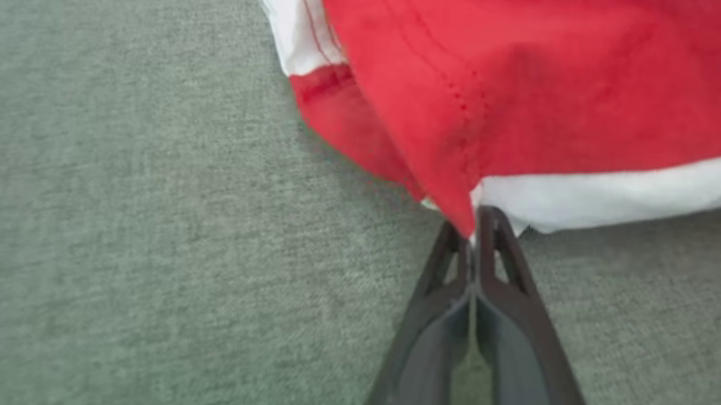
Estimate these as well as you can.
A straight line from the garment at (674, 52) to the point at (717, 352) would be 6 centimeters long.
From the viewpoint of this photo, the garment at (674, 52) is 8 centimeters away.
Between the point at (10, 377) and the point at (185, 48), the one closer to the camera is the point at (10, 377).
The point at (26, 300) lies at a distance from the point at (655, 155) of about 13 centimeters.
The distance between the camera and the point at (717, 352) comes out to 9 centimeters.
Relative to the camera, the point at (393, 69) sits at a depth of 10 centimeters.
Going straight from the point at (393, 69) to the point at (10, 377) covers 9 centimeters.
The distance from the camera to the point at (26, 300) exceeds that to the point at (655, 155) by 2 centimeters.
